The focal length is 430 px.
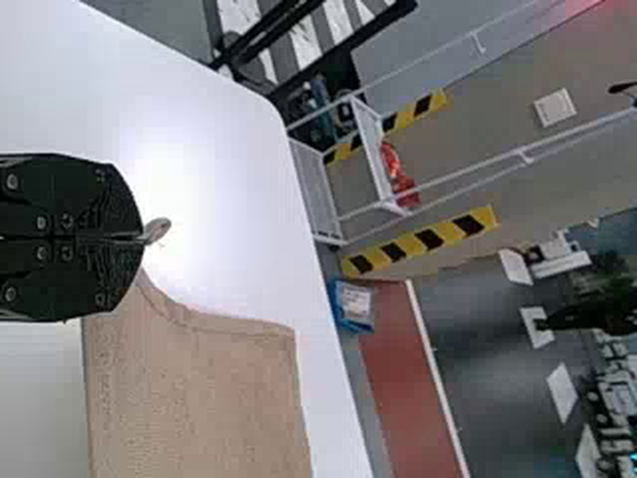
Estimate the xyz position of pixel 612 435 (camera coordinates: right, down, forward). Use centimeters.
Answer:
(489.4, 328.6, 754.8)

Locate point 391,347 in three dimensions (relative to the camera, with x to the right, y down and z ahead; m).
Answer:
(0.411, 0.623, 2.514)

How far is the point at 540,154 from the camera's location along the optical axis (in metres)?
1.73

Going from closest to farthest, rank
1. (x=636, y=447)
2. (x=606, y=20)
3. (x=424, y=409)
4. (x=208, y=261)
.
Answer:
(x=208, y=261) < (x=606, y=20) < (x=424, y=409) < (x=636, y=447)

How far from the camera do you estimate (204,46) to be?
2151mm

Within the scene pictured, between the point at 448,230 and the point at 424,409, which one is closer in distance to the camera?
the point at 448,230

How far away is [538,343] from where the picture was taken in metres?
6.15

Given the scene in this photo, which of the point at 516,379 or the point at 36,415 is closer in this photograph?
the point at 36,415

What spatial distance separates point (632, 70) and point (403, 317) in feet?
5.60

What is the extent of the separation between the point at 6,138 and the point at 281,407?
337 mm

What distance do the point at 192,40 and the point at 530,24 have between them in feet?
5.05

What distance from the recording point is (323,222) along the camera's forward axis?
2.18 metres

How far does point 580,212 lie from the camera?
2.11 m

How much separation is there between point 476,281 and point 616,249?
10.01 metres

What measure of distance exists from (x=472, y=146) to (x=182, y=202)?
5.975 ft

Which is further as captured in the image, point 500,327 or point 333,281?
point 500,327

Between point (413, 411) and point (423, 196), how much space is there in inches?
48.42

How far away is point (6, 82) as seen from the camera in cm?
32.3

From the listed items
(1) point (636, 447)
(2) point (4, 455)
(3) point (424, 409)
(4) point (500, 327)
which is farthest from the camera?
(1) point (636, 447)

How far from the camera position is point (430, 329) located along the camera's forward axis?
3152 mm

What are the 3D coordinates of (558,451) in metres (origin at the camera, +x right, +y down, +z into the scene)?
(2.602, 2.313, 4.871)

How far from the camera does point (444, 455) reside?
257.8cm

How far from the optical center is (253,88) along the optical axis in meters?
2.23
